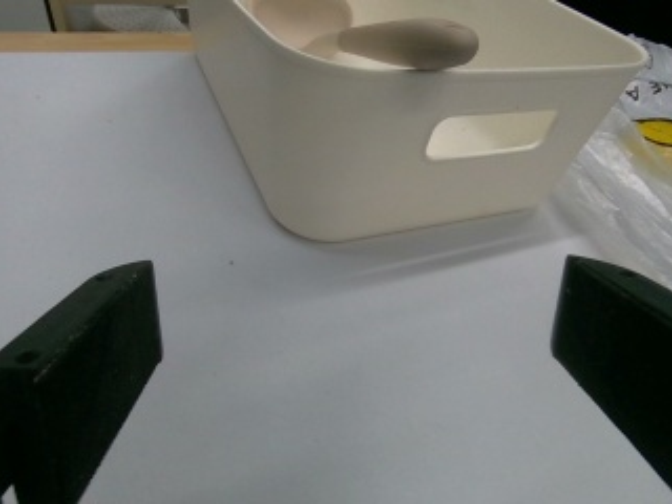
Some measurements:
<question>Can you tell how far point (143, 473) is from the camera?</question>
<answer>142mm</answer>
<question>What is the range offset of point (30, 267) behind point (72, 391)?</question>
<answer>127mm</answer>
<question>How far into the scene is point (74, 284), counting from the camera?</question>
<answer>188mm</answer>
<question>camera to point (259, 416) longer than camera to point (108, 261)? Yes or no?</question>
<answer>No</answer>
<question>Point (274, 114) — depth?</question>
<answer>191mm</answer>
<question>If you measured straight from point (274, 114) to point (259, 416) with a ruler, what would you get?</question>
<answer>121mm</answer>
